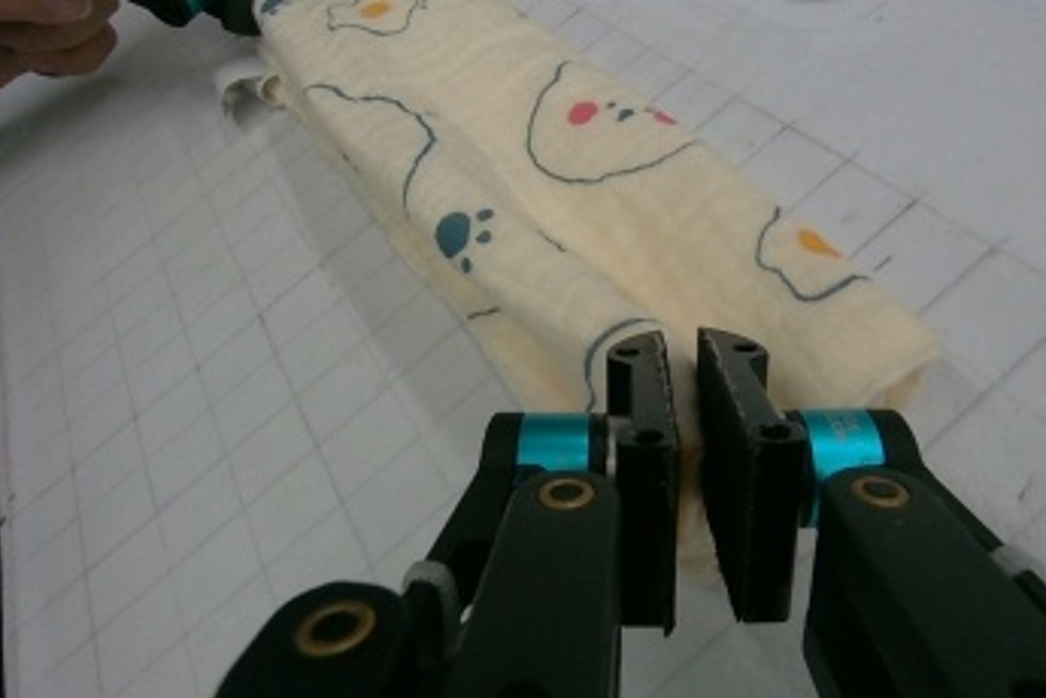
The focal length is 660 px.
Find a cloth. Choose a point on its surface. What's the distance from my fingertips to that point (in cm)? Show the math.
Where the fingertips would meet: pixel (663, 401), depth ≈ 11.2 cm
Cloth: pixel (586, 235), depth ≈ 16.0 cm
Ahead = object depth − fingertip depth = 16.0 − 11.2 = 4.8 cm
Right of the fingertips ≈ -1.5 cm
Down from the fingertips ≈ -3.8 cm
Straight-line distance = √(ahead² + right² + down²) = √(4.8² + (-1.5)² + (-3.8)²) = 6.3 cm
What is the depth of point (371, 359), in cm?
17.4
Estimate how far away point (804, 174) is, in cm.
15.4
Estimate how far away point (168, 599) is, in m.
0.159
